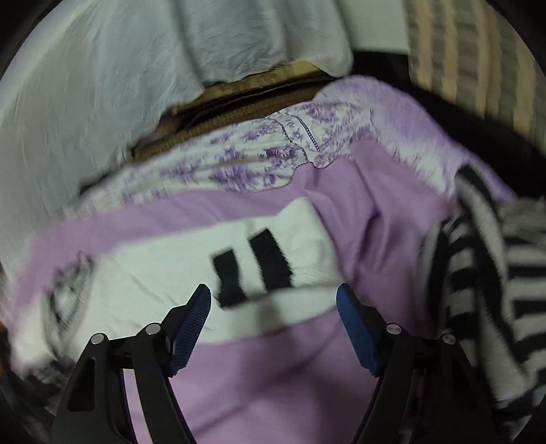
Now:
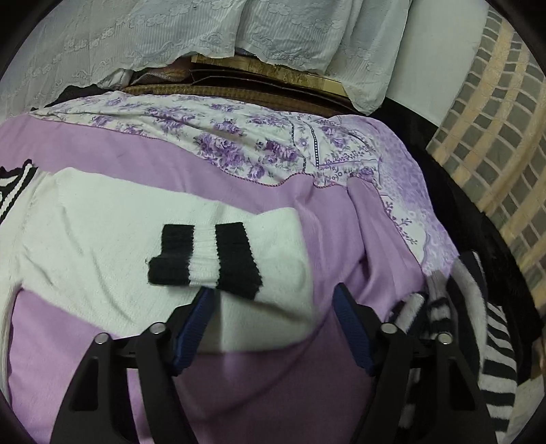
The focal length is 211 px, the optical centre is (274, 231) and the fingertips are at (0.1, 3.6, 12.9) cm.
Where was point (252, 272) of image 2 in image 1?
[285, 265]
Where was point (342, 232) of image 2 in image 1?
[352, 198]
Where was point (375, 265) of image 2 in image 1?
[387, 217]
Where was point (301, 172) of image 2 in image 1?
[303, 163]
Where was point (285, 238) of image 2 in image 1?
[304, 225]
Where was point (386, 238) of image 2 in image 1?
[397, 185]
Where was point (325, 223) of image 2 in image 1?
[337, 196]
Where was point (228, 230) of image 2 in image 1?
[260, 239]
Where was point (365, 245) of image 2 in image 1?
[375, 202]
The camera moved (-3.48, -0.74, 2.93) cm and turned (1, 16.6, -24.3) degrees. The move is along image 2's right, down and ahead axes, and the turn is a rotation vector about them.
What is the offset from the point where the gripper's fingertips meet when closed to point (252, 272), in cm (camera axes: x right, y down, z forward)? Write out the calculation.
Match in image 1: (285, 265)
Lens distortion: small
With the camera's turn undone = (285, 265) rotated by (-1, -16.6, 24.3) degrees = (208, 258)
Shift in x = 208 - 252 = -44 px
Pixels from centre = 208 - 274 = -66 px
Depth = (focal length * move right - pixels from centre * move ahead) / shift = (211 * (-3.48) - (-66) * 2.93) / (-44) = (-734.28 - (-193.38)) / (-44) = -540.9 / (-44) = 12.3 cm
Right of the camera = (x - centre x) * depth / focal length = (252 - 274) * 12.3 / 211 = -1.3 cm
Down from the camera = (y - centre y) * depth / focal length = (272 - 231) * 12.3 / 211 = 2.4 cm
From the fingertips = (right, down, depth) - fingertips = (-1.3, 2.4, 12.3) - (0.1, 3.6, 12.9) = (-1.4, -1.2, -0.6) cm
Between the fingers? maybe
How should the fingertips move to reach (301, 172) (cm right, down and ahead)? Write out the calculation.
Match in image 1: (303, 163)
Lens distortion: small
With the camera's turn undone = (303, 163) rotated by (-1, -16.6, 24.3) degrees = (268, 173)
Shift in x = 268 - 301 = -33 px
Pixels from centre = 268 - 274 = -6 px
Depth = (focal length * move right - pixels from centre * move ahead) / shift = (211 * (-3.48) - (-6) * 2.93) / (-33) = (-734.28 - (-17.58)) / (-33) = -716.7 / (-33) = 21.7 cm
Right of the camera = (x - centre x) * depth / focal length = (301 - 274) * 21.7 / 211 = 2.8 cm
Down from the camera = (y - centre y) * depth / focal length = (172 - 231) * 21.7 / 211 = -6.1 cm
From the fingertips = (right, down, depth) - fingertips = (2.8, -6.1, 21.7) - (0.1, 3.6, 12.9) = (2.7, -9.7, 8.8) cm
Between the fingers? no
